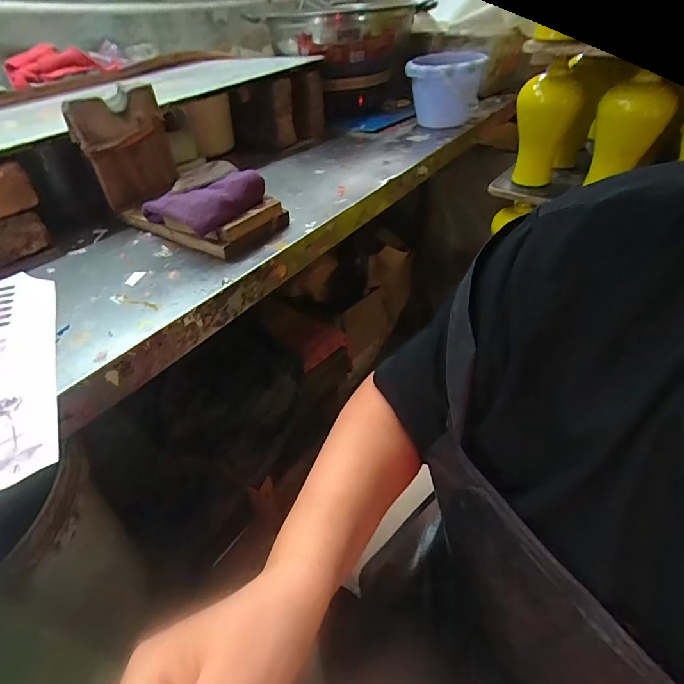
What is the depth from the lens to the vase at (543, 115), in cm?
73.8
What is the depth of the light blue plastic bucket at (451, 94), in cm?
91.4
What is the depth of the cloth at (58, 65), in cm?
93.5
